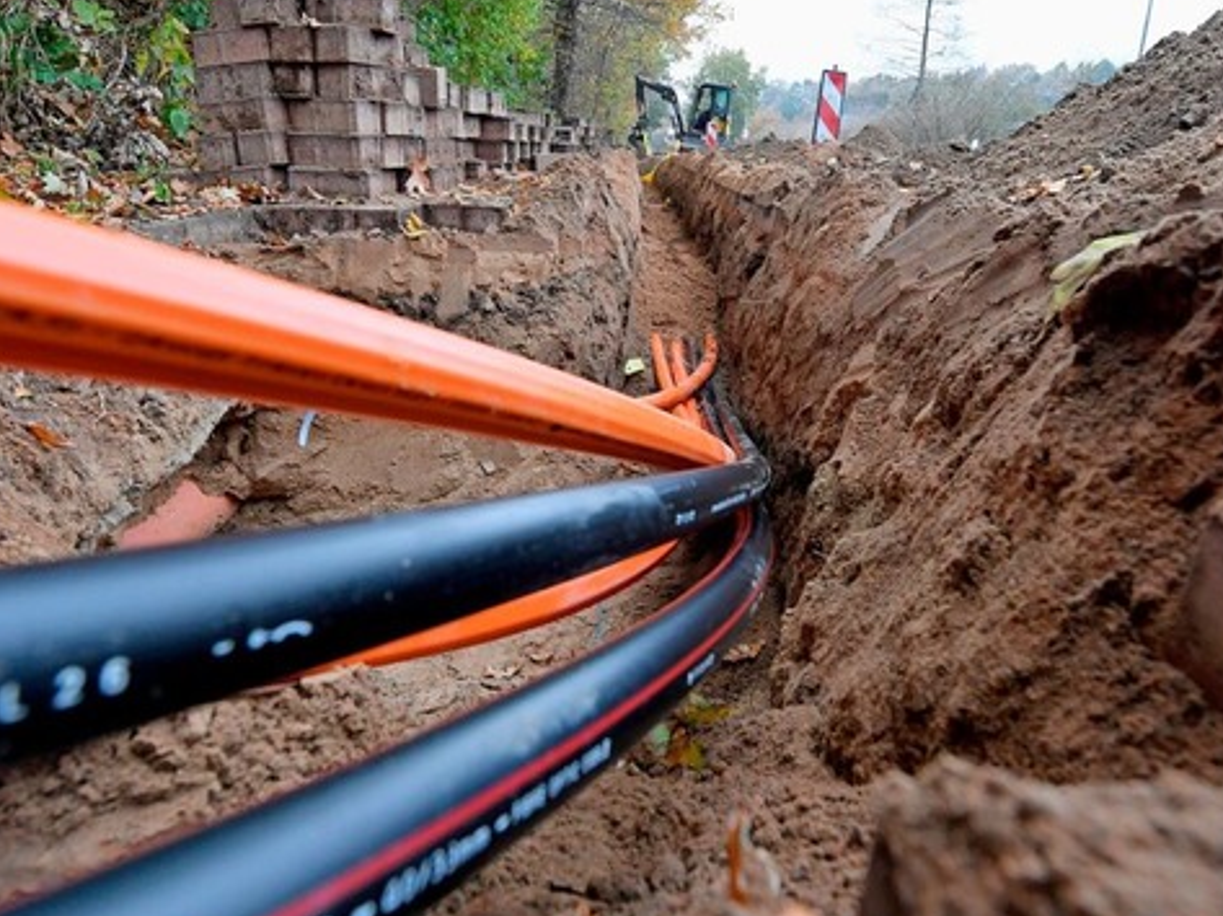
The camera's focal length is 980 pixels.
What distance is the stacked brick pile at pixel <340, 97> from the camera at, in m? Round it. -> 4.1 meters
